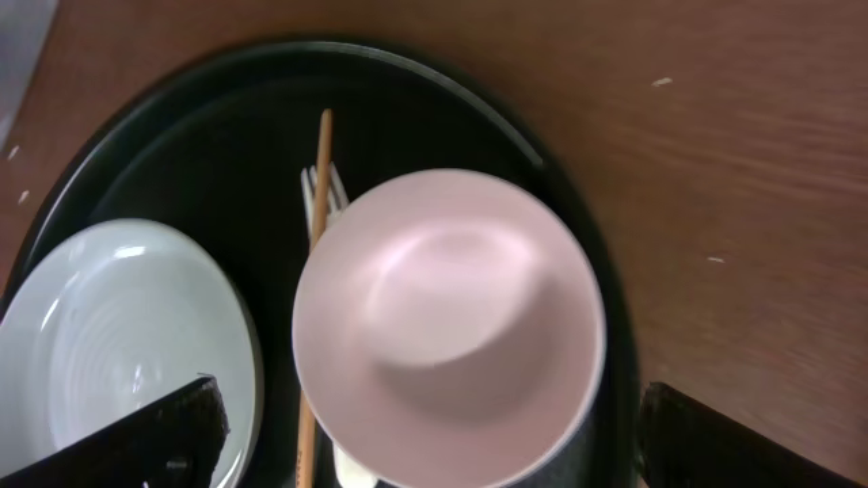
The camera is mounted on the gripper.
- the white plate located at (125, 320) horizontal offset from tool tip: 0.186 m to the left
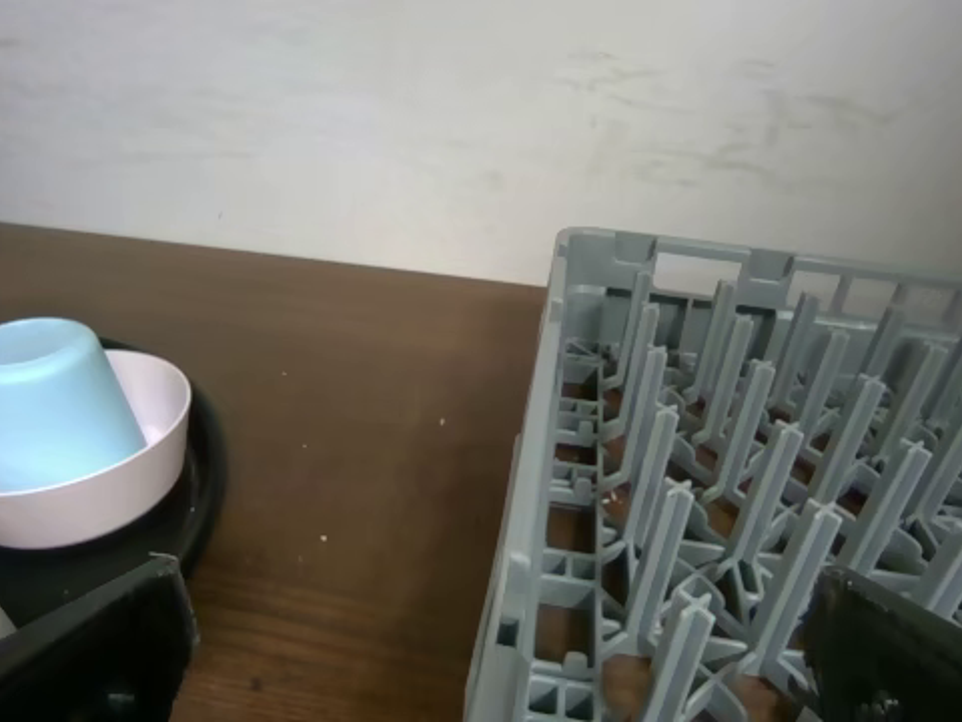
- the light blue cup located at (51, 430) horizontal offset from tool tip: 0.199 m to the left
